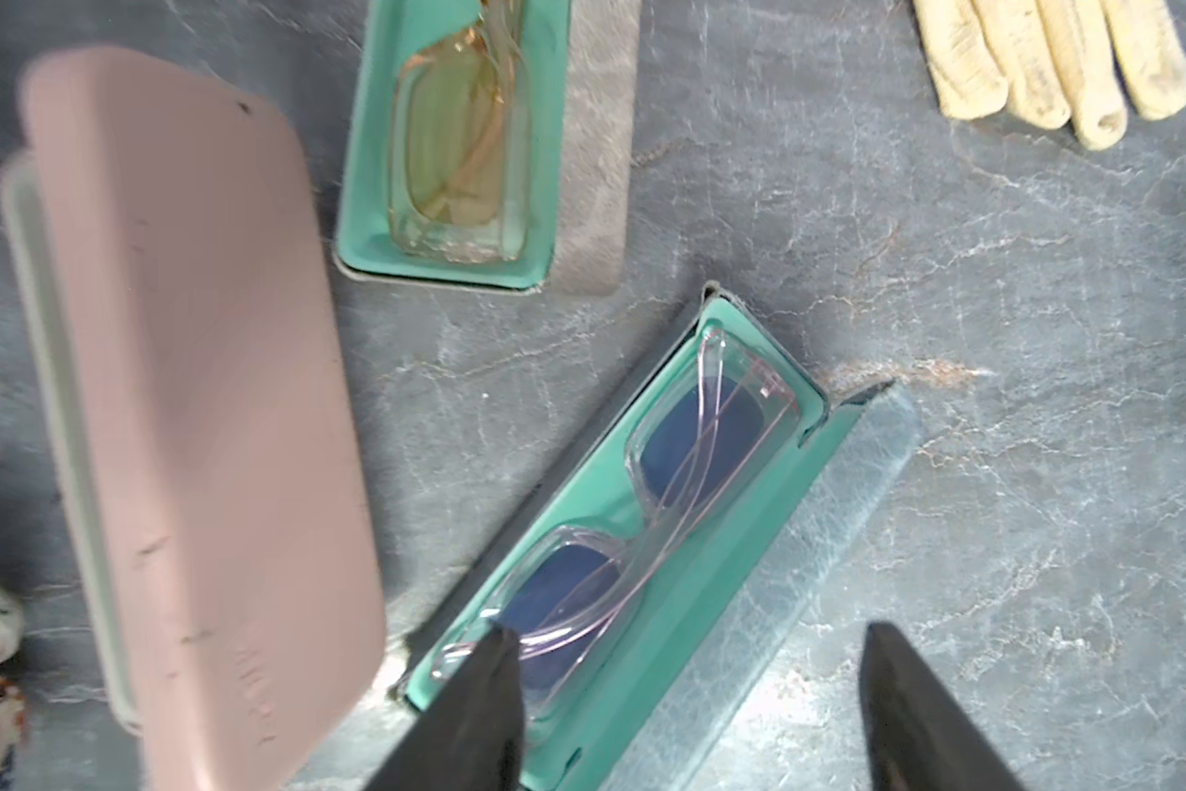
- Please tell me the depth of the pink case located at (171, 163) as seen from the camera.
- 14.4 centimeters
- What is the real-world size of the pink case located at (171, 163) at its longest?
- 15.9 centimeters
